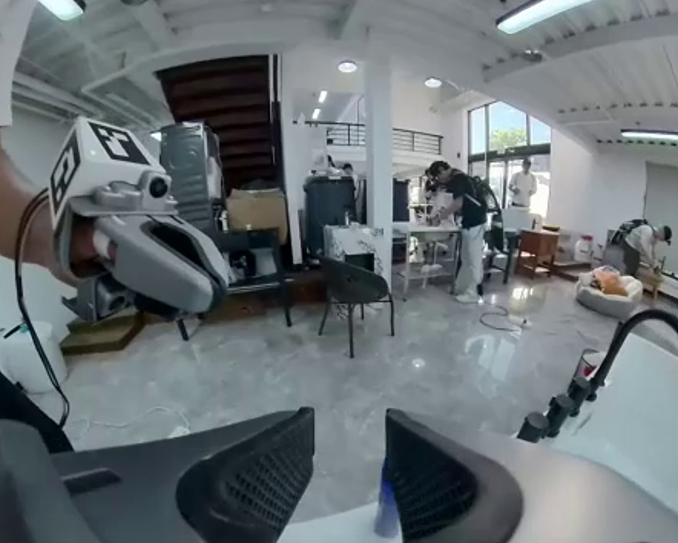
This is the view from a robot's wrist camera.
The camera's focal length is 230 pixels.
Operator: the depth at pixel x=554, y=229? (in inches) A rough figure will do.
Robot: Around 162 inches.
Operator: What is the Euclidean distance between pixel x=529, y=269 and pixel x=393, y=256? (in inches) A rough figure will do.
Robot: Approximately 94 inches.
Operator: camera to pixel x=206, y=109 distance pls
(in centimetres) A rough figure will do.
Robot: Somewhere near 248 centimetres.
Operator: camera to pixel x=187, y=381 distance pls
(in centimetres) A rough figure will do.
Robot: Close to 130 centimetres.
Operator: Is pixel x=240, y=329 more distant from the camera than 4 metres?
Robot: no
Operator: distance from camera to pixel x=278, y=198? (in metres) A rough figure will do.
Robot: The depth is 2.21 metres.
